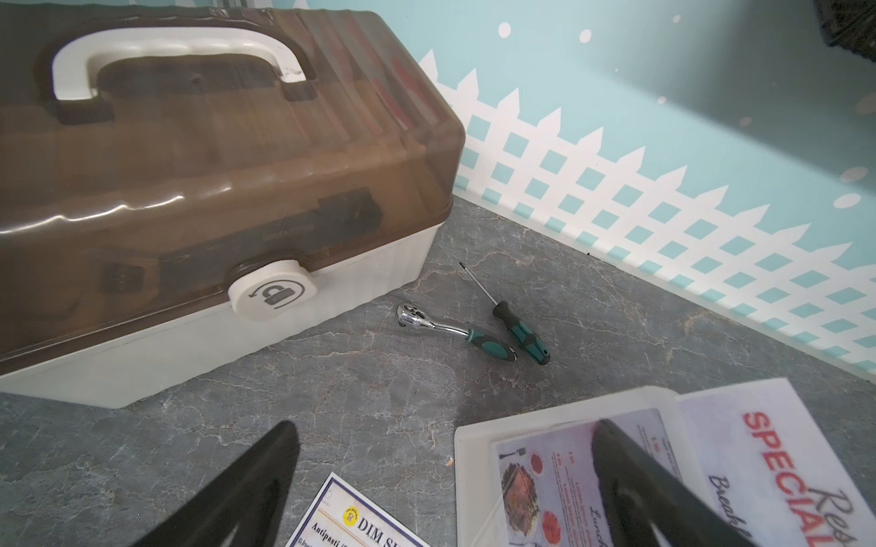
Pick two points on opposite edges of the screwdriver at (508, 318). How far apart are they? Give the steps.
Real size ≈ 16.1 cm
Opposite edges: (459, 265), (548, 361)
Apparent size = √((548 - 459)² + (361 - 265)²) = 131 px
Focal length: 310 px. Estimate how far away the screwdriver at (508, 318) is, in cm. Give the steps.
Depth = focal length · real size / apparent size = 310 · 16.1 / 131 = 38.1 cm
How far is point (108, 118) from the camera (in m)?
0.152
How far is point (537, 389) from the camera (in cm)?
36.6
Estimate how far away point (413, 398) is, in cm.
32.8
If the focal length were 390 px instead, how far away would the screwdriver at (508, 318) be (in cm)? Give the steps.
Depth = focal length · real size / apparent size = 390 · 16.1 / 131 = 47.9 cm
